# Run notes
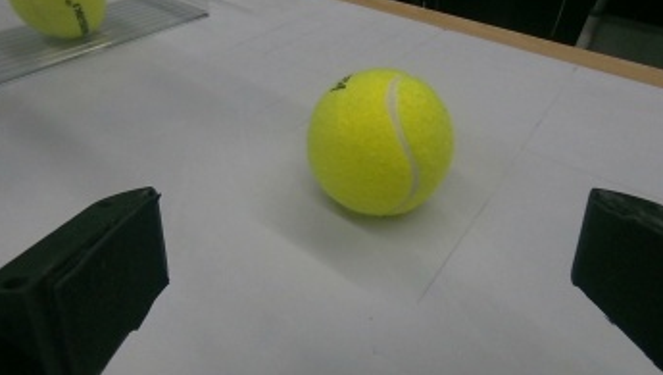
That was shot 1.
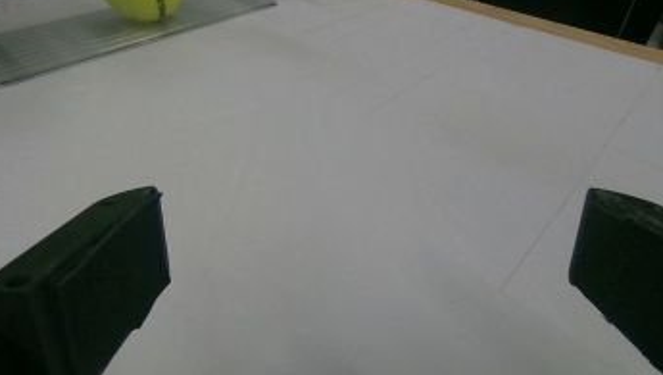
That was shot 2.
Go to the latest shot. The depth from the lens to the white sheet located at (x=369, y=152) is 0.23 m.
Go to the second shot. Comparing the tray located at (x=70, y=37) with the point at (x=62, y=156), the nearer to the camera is the point at (x=62, y=156).
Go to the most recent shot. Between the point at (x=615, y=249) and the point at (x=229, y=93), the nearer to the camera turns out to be the point at (x=615, y=249).
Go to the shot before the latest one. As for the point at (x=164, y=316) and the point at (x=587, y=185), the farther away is the point at (x=587, y=185).
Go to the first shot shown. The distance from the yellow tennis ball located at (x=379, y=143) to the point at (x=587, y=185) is 0.14 m.
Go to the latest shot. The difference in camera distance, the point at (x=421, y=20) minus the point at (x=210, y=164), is 0.17 m.
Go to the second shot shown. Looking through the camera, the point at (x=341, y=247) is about 0.18 m away.
